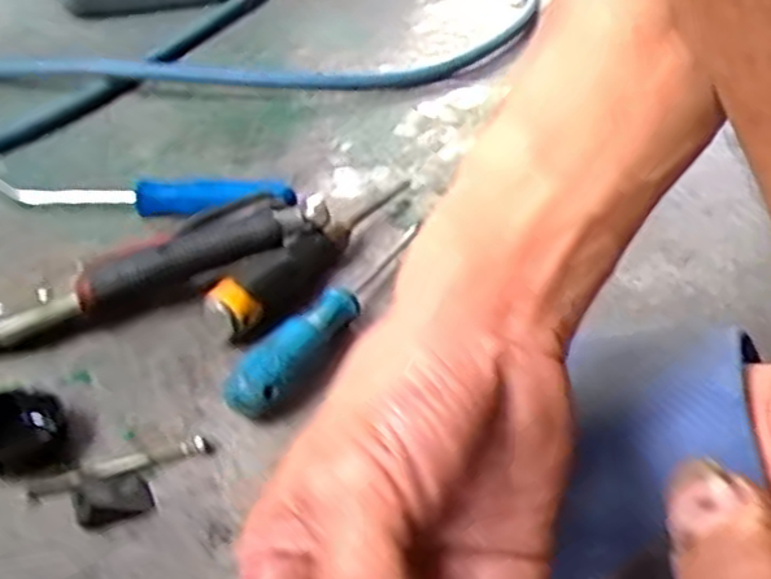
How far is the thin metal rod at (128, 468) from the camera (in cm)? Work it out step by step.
Endpoints: (25, 494), (208, 441)
Real size ≈ 8.5 cm
Size in the image = √((208 - 25)² + (494 - 441)²) = 191 px
Focal length ≈ 900 px
Distance = focal length × real size / size in the image = 900 × 8.5 / 191 = 40.1 cm
